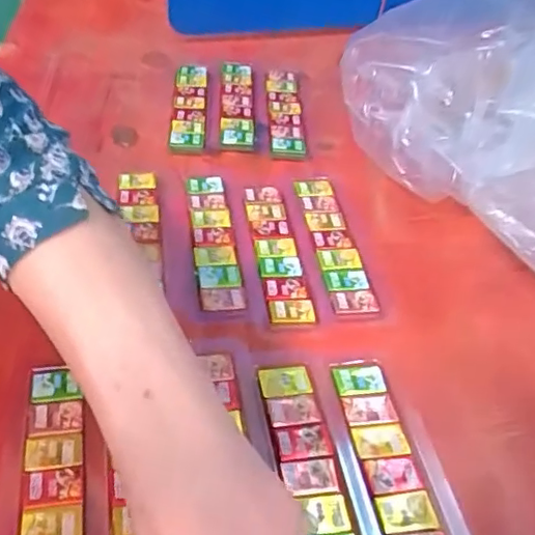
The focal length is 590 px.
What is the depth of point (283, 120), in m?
0.47
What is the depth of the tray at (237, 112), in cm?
48.3
